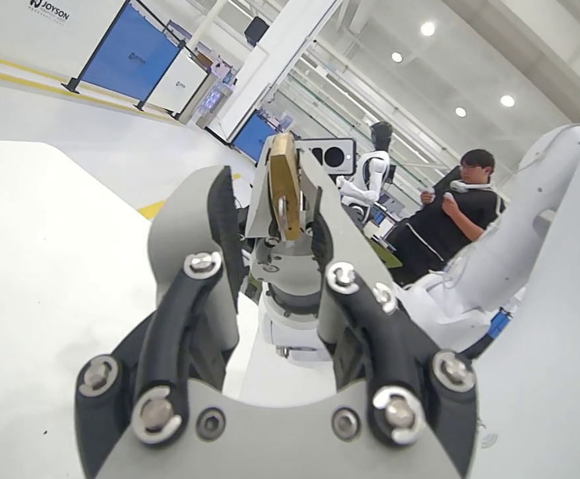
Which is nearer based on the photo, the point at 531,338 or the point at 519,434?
the point at 519,434

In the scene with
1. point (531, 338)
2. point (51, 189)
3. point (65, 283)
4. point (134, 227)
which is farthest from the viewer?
point (134, 227)

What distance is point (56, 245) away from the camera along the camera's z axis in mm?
454

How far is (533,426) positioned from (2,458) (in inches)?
14.88

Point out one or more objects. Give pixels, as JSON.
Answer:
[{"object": "lock", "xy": [282, 167]}]

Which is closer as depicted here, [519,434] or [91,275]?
[519,434]

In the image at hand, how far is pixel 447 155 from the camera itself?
20.892 feet

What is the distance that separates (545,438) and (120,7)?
3.868m

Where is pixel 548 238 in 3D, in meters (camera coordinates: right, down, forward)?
(0.233, 0.000, 0.279)

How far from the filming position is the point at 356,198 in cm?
271.2

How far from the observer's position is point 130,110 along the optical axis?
12.294ft

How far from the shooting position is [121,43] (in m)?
3.065

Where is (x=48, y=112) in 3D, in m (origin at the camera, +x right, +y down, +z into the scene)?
(-1.798, -0.926, 2.190)

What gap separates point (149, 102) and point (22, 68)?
76.28 inches

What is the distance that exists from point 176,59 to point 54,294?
15.163 ft

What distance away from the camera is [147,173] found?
2653 millimetres

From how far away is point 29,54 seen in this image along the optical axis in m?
2.310

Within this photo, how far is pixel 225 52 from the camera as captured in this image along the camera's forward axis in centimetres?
577.6
